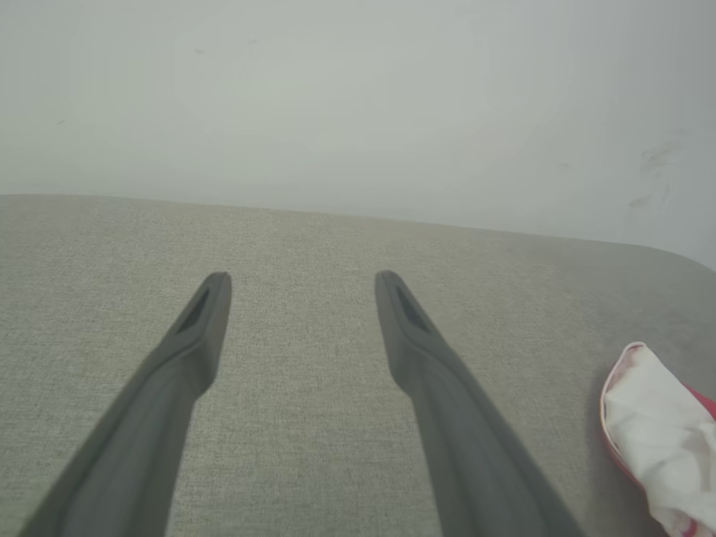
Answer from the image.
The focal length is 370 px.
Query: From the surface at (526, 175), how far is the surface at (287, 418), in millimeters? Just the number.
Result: 640
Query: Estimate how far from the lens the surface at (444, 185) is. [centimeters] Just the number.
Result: 67.0
